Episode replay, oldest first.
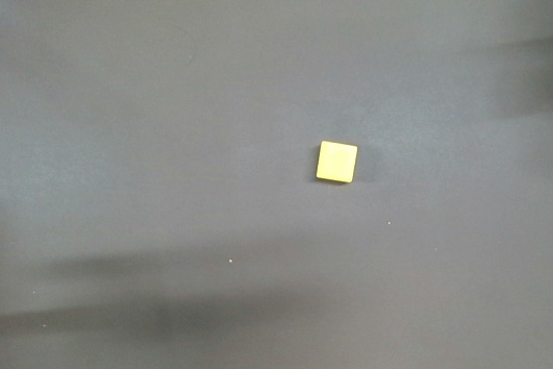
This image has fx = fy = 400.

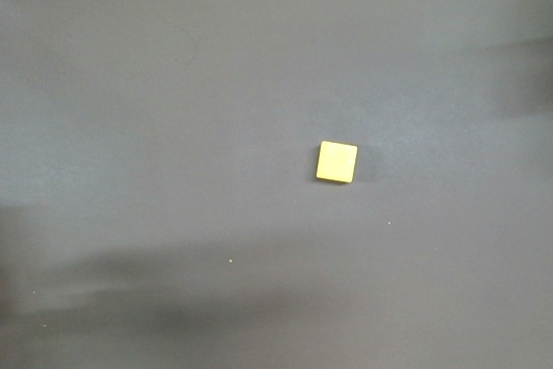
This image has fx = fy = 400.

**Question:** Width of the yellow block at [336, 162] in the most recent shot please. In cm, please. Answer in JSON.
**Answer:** {"answer_cm": 5.1}

